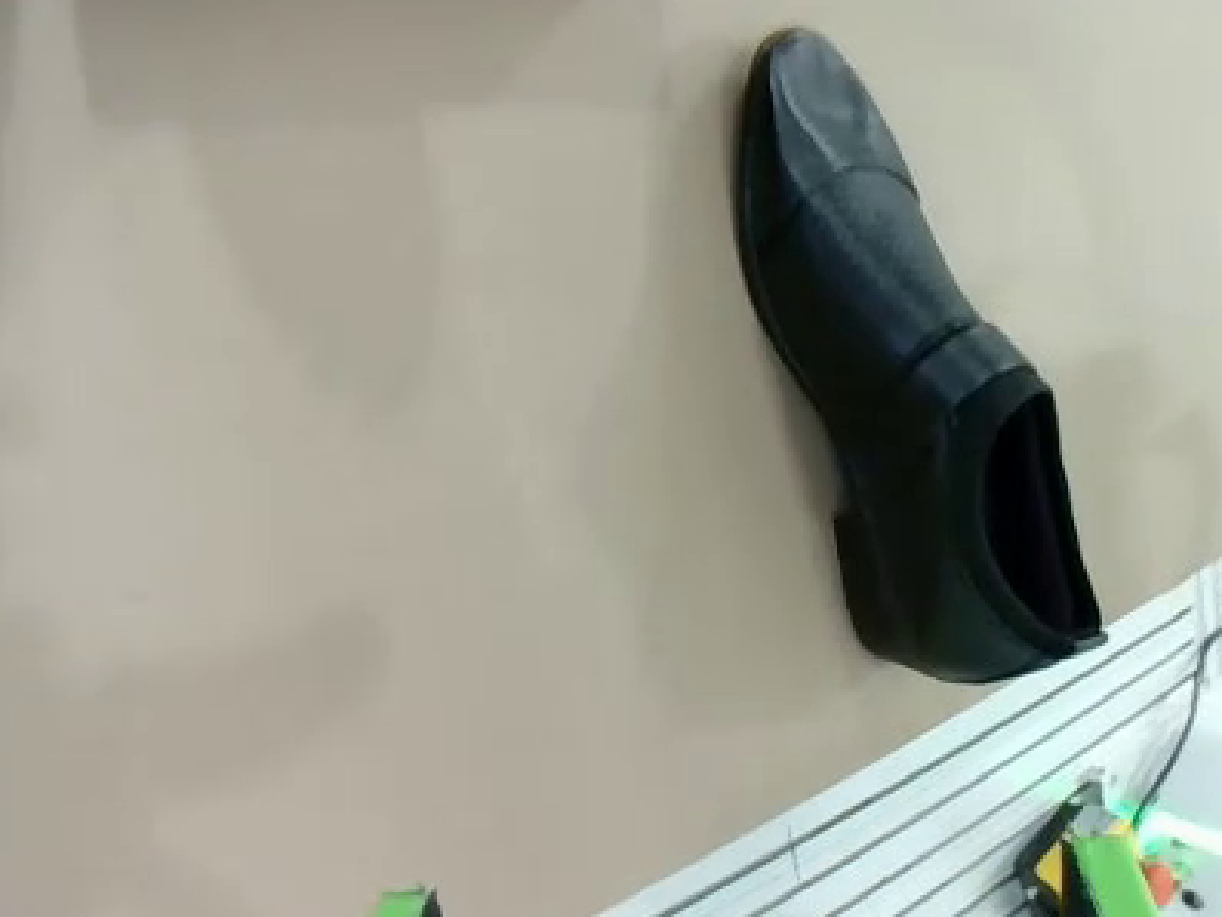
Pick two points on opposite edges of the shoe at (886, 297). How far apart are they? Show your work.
Physical size: about 27.4 cm
Endpoints: (802, 27), (1005, 680)
Size in pixels = sqrt((1005 - 802)^2 + (680 - 27)^2) = 684 px
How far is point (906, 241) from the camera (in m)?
0.42
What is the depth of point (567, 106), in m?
0.38
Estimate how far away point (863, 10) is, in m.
0.47
